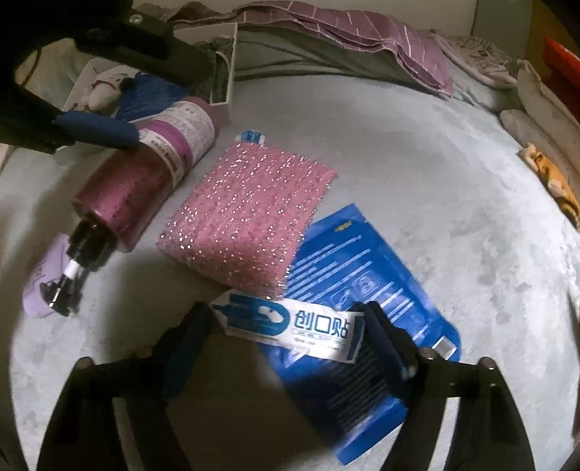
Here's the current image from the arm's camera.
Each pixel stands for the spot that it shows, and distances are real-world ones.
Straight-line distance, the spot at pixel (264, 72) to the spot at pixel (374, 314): 0.37 metres.
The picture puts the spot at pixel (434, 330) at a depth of 0.11 metres.
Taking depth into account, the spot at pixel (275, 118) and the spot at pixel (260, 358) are 0.22 metres apart.
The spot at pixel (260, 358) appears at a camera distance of 0.10 metres.
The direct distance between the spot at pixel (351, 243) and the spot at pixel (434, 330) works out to 0.07 metres.
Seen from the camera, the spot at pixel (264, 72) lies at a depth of 0.31 metres.
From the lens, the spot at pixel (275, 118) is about 0.23 metres away.
